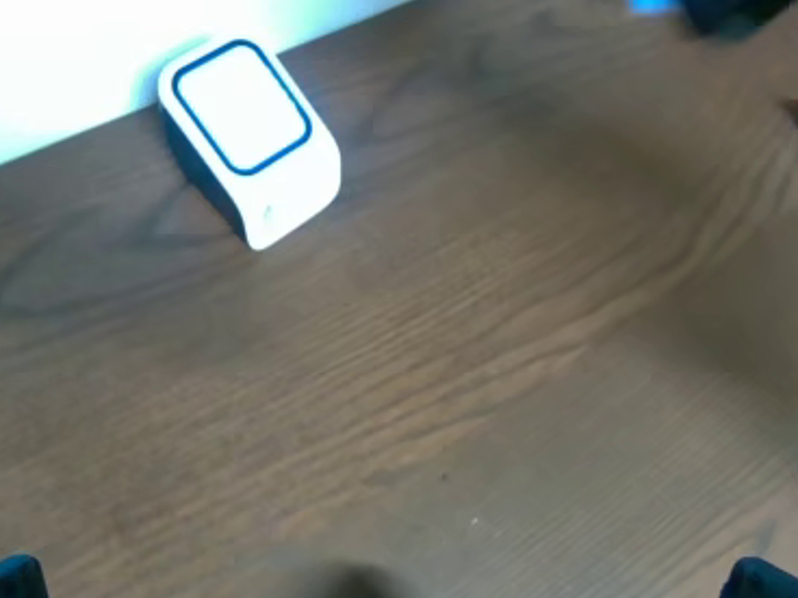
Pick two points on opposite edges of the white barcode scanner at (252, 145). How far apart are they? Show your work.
Actual span ≈ 13.7 cm
Edges: (188, 53), (304, 220)
Apparent span = sqrt((304 - 188)^2 + (220 - 53)^2) = 203 px
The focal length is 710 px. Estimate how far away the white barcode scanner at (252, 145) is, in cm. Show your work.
Distance = focal length * actual span / apparent span = 710 * 13.7 / 203 = 47.9 cm
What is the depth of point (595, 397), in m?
0.529
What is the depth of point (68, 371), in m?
0.471
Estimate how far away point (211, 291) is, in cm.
50.9
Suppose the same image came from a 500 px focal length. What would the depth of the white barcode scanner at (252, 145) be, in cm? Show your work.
Distance = focal length * actual span / apparent span = 500 * 13.7 / 203 = 33.7 cm
